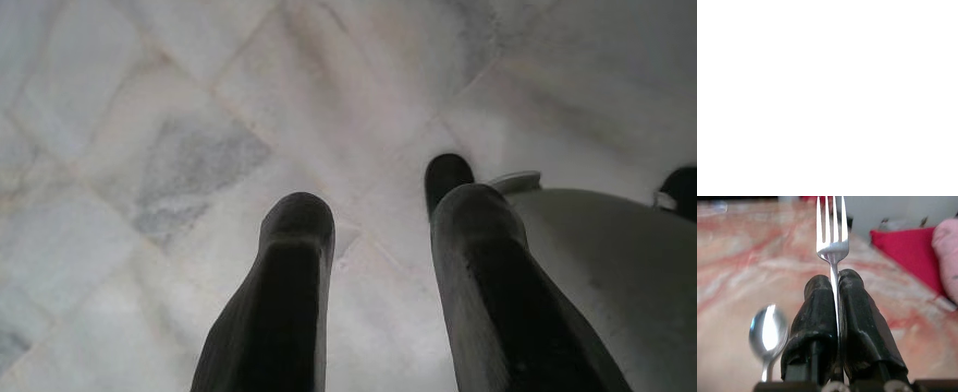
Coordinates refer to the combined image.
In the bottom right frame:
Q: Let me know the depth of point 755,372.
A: 0.153 m
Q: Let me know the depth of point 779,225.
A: 0.505 m
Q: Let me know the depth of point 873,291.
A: 0.279 m
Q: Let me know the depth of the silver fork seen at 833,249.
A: 0.110 m
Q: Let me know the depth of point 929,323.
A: 0.224 m
